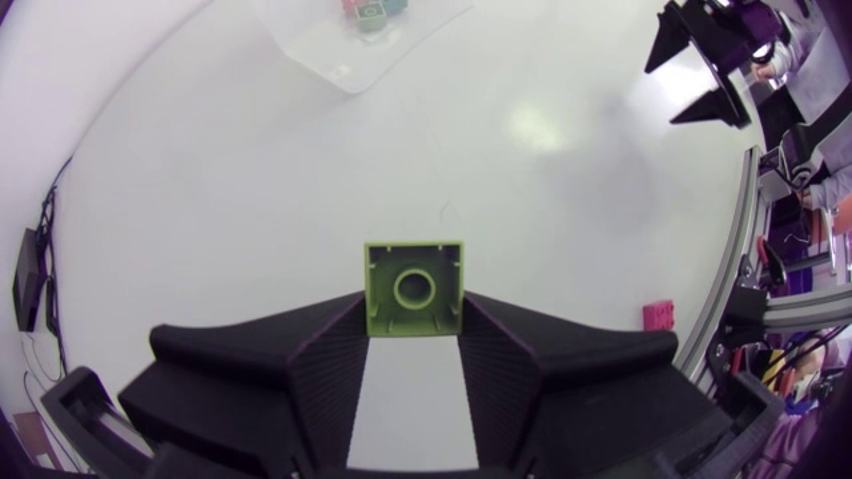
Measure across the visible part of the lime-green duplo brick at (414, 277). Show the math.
Actual size ≈ 3.1 cm
Edge pixels: (414, 245), (414, 335)
Apparent size = 335 - 245 = 90 px
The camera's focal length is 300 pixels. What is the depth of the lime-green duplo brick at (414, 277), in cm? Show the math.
Distance = focal length * actual size / apparent size = 300 * 3.1 / 90 = 10.3 cm
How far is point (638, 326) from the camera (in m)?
0.232
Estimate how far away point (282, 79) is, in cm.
29.4
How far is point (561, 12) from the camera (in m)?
0.332
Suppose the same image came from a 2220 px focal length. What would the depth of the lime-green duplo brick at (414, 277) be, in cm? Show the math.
Distance = focal length * actual size / apparent size = 2220 * 3.1 / 90 = 76.5 cm
